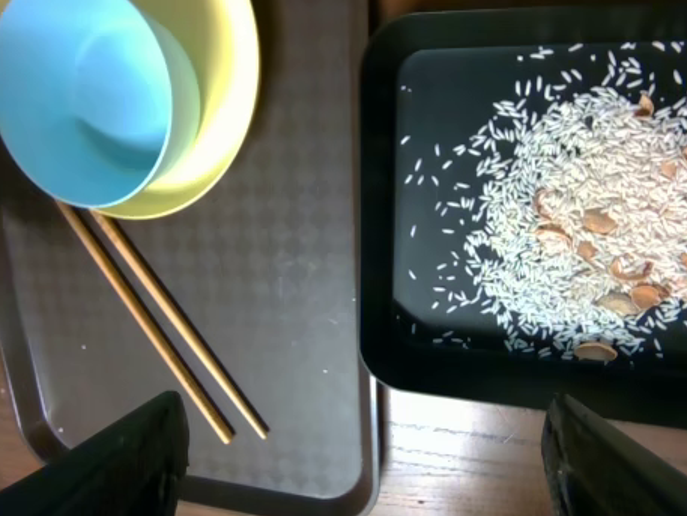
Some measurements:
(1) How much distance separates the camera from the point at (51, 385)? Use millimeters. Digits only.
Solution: 396
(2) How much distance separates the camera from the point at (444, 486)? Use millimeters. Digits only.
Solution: 315
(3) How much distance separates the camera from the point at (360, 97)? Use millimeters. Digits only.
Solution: 230
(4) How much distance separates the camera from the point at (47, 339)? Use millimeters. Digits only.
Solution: 384
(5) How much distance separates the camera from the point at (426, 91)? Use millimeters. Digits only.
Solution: 256
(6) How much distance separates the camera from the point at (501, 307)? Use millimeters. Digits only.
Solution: 271
